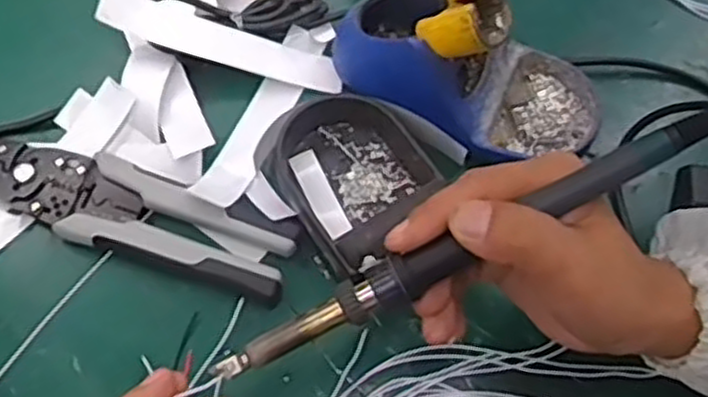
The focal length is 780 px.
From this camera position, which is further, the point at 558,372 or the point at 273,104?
the point at 273,104

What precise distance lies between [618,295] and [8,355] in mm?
303

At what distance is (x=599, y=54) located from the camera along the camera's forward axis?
49.6 cm

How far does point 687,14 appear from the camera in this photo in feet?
1.666

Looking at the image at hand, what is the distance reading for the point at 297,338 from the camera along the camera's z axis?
328mm

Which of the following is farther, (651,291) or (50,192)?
(50,192)

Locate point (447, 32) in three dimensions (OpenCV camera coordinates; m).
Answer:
(0.048, -0.086, 0.402)

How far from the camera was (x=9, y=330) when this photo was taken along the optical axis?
41.3 centimetres

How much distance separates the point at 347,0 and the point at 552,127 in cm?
15.8

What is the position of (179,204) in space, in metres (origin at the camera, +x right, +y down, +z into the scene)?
(-0.095, 0.003, 0.424)

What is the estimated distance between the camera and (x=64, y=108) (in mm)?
455

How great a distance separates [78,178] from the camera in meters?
0.437

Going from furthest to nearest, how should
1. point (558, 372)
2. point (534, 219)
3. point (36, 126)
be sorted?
1. point (36, 126)
2. point (558, 372)
3. point (534, 219)

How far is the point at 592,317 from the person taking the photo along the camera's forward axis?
32.5cm

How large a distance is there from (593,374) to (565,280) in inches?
4.74

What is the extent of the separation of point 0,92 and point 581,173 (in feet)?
1.110

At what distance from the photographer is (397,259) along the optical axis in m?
0.324

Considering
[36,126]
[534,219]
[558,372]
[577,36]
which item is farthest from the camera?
[577,36]

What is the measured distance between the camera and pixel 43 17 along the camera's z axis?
0.490 m

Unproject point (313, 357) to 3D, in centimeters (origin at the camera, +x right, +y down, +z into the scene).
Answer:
(-2.1, 8.3, 41.1)

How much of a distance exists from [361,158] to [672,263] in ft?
0.575

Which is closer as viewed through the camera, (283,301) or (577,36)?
(283,301)

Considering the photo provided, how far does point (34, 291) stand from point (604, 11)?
38.7 centimetres
